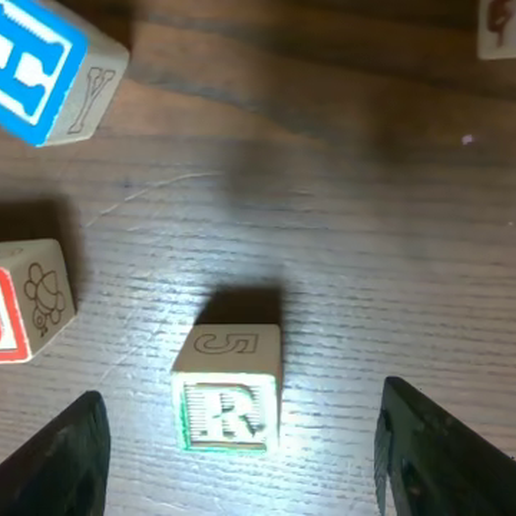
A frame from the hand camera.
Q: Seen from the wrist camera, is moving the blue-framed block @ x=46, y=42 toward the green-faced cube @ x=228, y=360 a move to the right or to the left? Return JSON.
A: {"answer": "right"}
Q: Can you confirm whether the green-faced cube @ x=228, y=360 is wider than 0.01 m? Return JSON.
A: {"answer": true}
